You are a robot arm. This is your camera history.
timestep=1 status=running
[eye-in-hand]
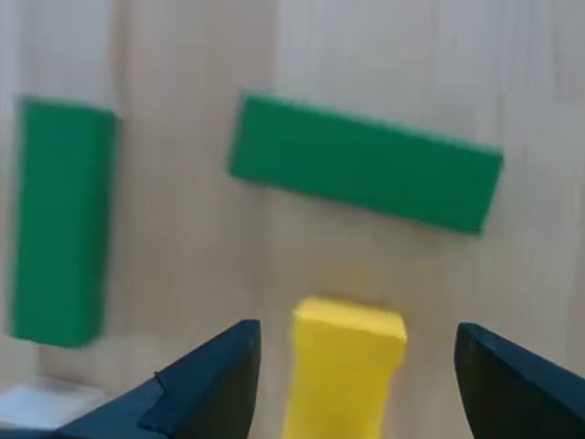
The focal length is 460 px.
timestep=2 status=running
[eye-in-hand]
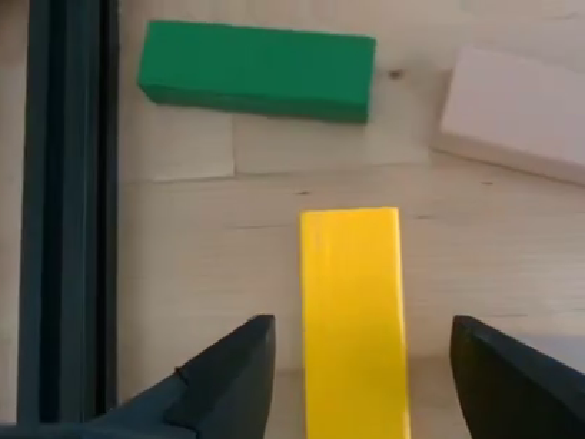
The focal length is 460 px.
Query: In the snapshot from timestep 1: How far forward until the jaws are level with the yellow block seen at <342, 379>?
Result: ~0.017 meters.
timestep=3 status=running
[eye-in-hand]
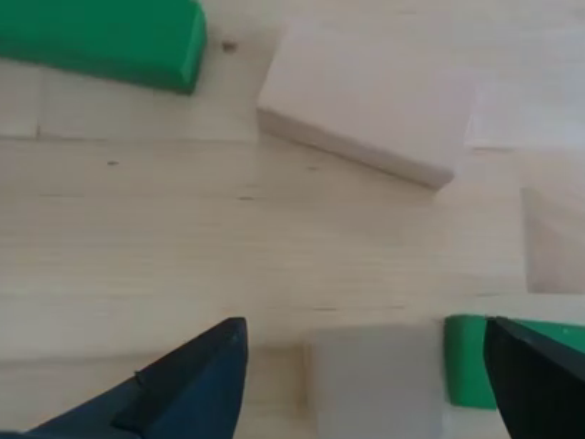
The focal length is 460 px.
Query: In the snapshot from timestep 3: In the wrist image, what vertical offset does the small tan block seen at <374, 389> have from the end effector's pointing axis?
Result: Down: 0.030 meters.
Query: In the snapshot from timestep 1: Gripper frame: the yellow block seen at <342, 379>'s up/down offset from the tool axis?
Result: Down: 0.022 meters.
